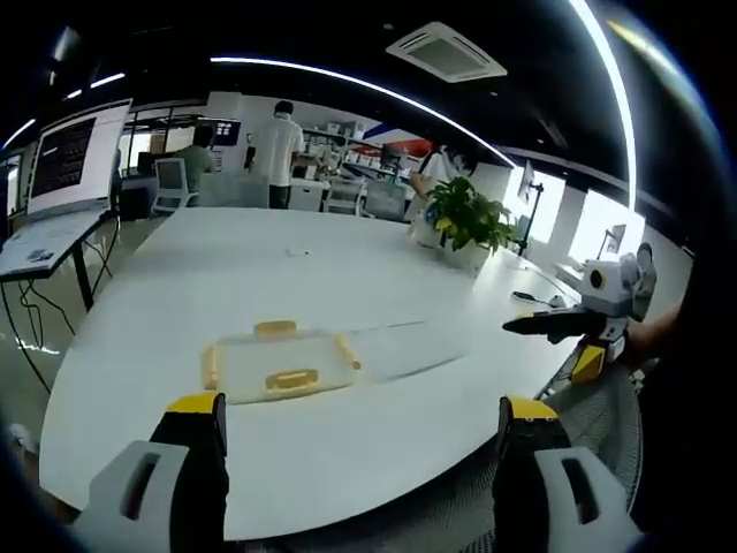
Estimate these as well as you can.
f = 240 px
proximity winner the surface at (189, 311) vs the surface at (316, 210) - The surface at (189, 311).
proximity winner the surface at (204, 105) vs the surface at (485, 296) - The surface at (485, 296).
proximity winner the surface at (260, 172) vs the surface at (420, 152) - The surface at (260, 172).
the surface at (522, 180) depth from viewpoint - 1.66 meters.
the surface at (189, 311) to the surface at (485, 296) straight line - 0.76 meters.
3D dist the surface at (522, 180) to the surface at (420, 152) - 4.71 meters.
